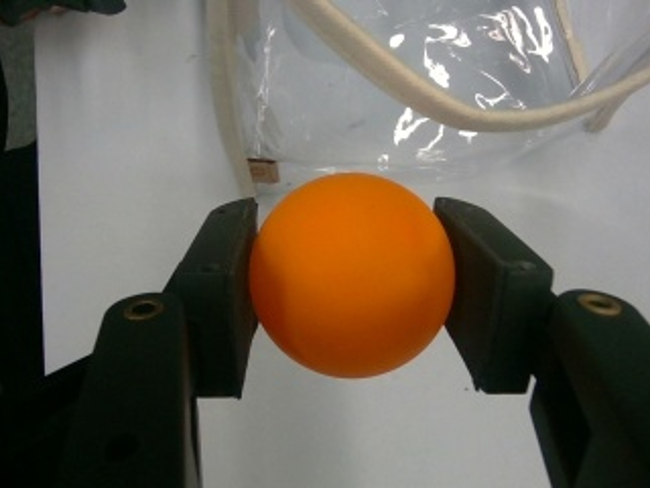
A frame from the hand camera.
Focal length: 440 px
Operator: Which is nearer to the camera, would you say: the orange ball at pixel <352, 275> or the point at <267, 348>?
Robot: The orange ball at pixel <352, 275>
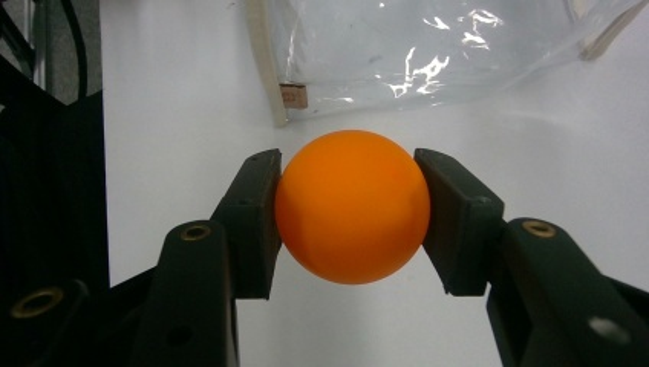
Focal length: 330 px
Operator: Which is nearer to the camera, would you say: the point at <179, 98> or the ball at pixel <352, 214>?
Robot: The ball at pixel <352, 214>
